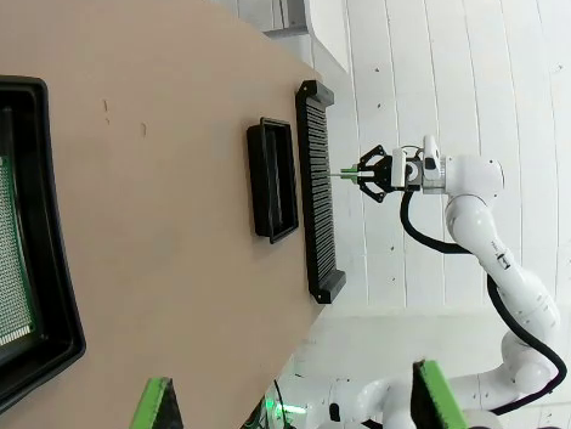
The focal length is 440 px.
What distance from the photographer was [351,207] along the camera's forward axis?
6.879 ft

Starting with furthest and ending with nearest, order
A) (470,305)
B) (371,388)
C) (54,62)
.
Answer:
(470,305)
(371,388)
(54,62)

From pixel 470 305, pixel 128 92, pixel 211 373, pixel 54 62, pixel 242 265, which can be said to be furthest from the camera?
pixel 470 305

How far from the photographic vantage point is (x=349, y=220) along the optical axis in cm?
210.8

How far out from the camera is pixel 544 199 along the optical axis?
1809mm

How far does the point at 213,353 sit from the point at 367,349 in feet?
5.82

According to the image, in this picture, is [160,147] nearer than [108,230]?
No

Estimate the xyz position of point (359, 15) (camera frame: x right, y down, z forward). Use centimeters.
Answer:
(34.4, -96.7, 196.2)

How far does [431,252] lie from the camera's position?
2.00 m

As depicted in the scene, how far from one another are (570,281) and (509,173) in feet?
2.03

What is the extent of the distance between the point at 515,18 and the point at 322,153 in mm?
1477

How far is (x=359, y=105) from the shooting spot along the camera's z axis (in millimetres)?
2025

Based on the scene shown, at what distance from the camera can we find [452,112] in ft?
6.22

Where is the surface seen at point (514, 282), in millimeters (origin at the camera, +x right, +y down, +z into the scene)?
(465, 134, 803)

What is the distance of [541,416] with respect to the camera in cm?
191.4

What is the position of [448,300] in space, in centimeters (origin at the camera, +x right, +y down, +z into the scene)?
(79.2, 41.4, 200.6)

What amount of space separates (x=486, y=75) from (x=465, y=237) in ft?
4.38

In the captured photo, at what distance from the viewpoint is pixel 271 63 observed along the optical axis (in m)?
0.75

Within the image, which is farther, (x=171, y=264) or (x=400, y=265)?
(x=400, y=265)

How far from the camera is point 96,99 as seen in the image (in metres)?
0.34

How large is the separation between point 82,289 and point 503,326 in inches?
81.47

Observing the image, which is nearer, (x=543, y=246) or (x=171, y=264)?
(x=171, y=264)

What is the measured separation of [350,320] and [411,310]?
309 millimetres
